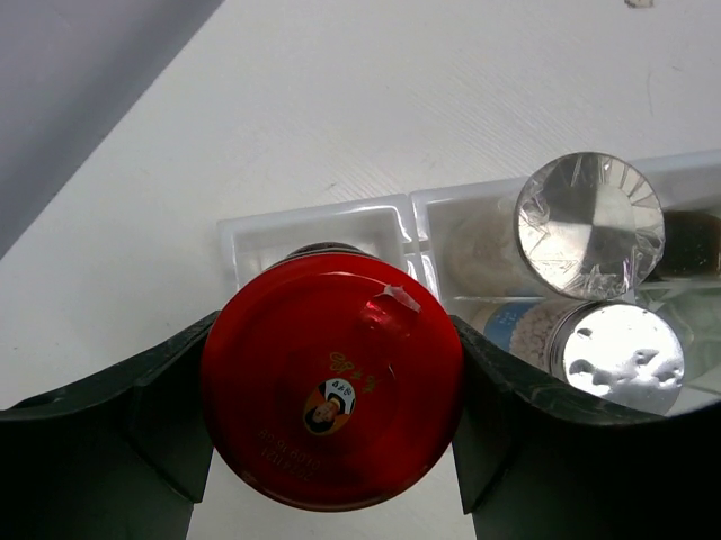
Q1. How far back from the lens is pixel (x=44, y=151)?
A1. 357 mm

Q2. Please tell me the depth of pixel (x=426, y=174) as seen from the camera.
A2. 356 mm

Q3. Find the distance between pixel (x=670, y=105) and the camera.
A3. 362 mm

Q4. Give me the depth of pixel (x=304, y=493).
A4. 103 mm

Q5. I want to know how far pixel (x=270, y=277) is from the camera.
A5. 105 mm

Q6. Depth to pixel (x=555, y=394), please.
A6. 81 mm

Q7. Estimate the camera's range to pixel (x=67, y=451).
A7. 63 mm

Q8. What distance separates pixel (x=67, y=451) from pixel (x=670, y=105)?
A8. 458 mm

